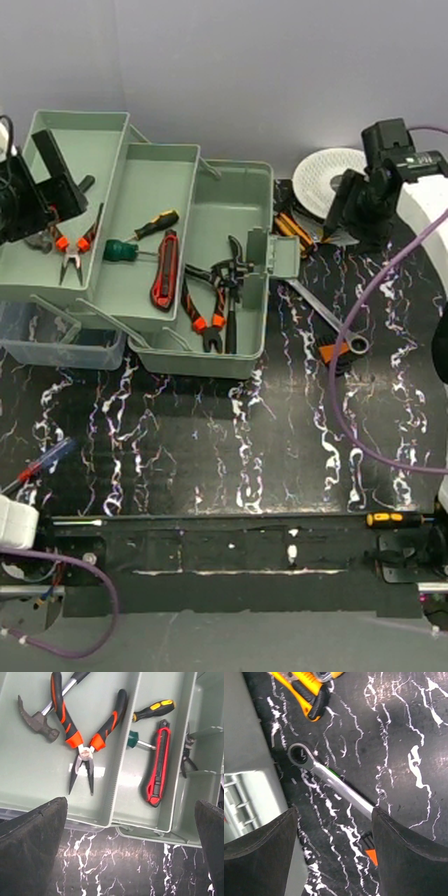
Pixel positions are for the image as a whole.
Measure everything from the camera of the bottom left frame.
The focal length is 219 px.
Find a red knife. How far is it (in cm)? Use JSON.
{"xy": [159, 762], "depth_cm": 39.5}
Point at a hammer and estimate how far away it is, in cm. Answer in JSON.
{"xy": [37, 719], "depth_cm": 27.0}
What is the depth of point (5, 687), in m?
0.270
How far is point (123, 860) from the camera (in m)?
0.508
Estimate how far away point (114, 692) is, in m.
0.313
